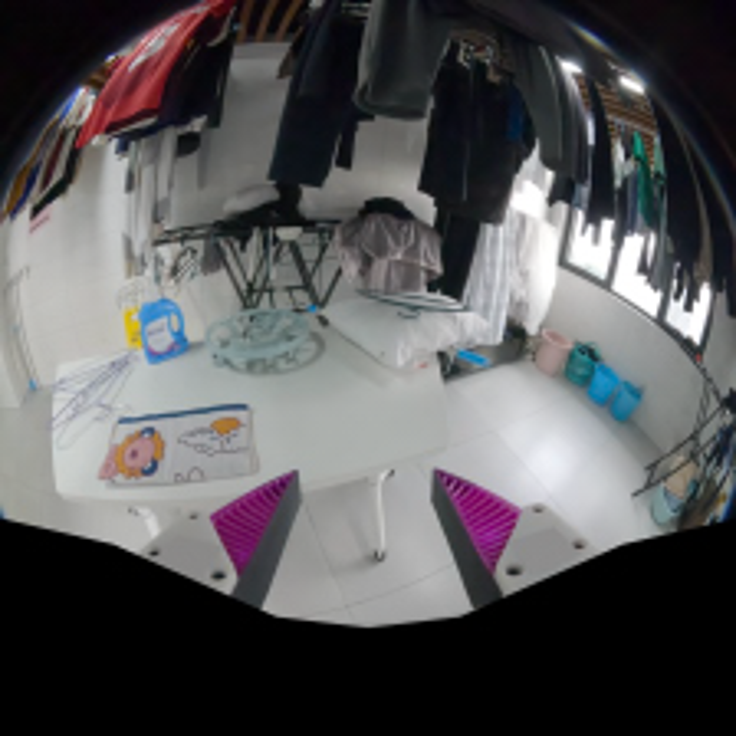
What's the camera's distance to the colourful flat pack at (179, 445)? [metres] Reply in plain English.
It's roughly 0.46 m from the lens.
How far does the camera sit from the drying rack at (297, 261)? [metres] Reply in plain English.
I'd estimate 1.32 m.
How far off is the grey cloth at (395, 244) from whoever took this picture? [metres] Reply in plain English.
It's 1.35 m away.
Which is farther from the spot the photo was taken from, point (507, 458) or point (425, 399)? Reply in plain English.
Point (507, 458) is further away.
